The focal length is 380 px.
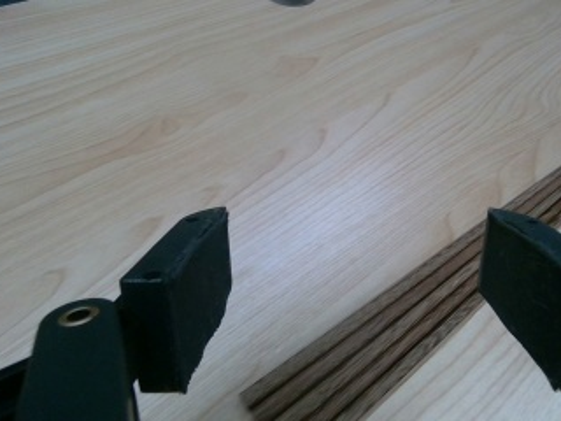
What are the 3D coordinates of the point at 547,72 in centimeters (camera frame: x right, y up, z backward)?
(22.7, 11.7, -30.1)

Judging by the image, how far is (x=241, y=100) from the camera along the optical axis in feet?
0.865

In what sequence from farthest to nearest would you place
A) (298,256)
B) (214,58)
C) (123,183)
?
(214,58) > (123,183) > (298,256)

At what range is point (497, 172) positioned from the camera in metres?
0.236

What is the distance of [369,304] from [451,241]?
0.214ft

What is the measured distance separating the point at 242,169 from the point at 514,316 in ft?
0.582

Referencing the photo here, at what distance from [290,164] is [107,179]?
10.4cm

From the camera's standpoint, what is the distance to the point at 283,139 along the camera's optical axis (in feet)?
0.806

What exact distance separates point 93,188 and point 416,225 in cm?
18.2

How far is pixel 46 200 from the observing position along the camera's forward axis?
8.45 inches

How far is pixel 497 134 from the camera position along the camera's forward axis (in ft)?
0.840

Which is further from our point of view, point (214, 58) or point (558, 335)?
point (214, 58)

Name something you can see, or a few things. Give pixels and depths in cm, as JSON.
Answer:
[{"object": "chopsticks", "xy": [419, 307], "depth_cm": 18.2}]

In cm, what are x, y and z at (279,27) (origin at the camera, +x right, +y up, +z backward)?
(0.0, 15.1, -31.5)

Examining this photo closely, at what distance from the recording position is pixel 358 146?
245mm

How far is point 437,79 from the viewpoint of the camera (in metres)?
0.287

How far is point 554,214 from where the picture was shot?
215mm

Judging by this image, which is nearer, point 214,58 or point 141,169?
point 141,169
